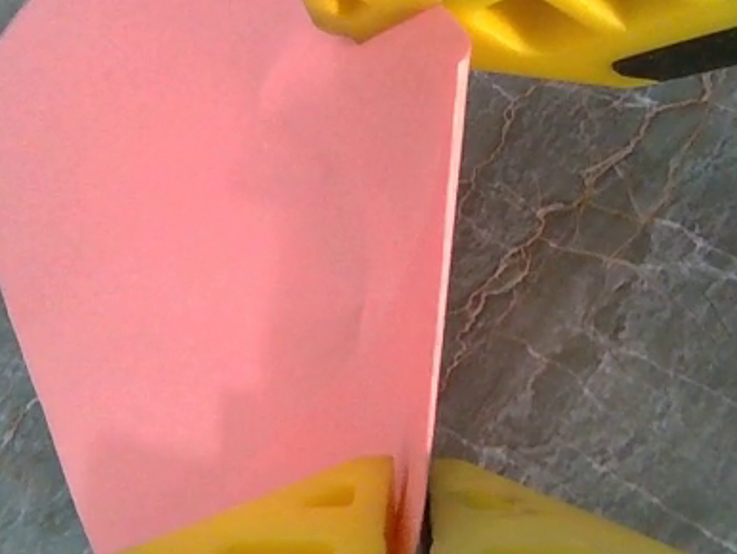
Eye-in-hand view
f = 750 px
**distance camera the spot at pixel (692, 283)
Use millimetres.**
about 109 millimetres

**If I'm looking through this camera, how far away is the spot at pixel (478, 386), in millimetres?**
about 113 millimetres

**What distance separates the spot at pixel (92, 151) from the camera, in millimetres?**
about 138 millimetres

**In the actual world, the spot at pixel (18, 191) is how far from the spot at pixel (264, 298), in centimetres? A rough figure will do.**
about 6 centimetres

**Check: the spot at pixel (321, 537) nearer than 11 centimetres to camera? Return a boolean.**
true

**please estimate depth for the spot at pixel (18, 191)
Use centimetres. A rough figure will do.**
about 14 centimetres

